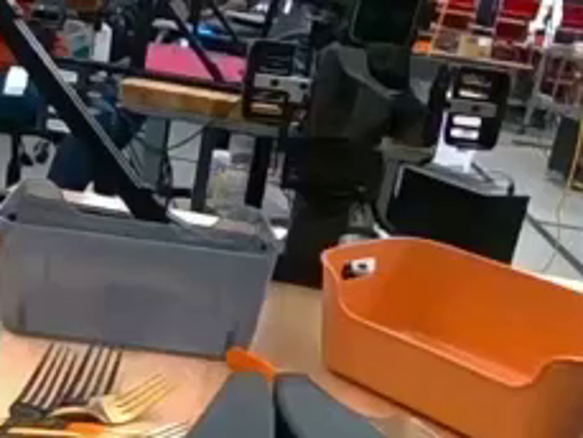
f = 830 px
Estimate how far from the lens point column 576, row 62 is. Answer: 4.498 m
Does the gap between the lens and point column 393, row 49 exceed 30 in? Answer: No
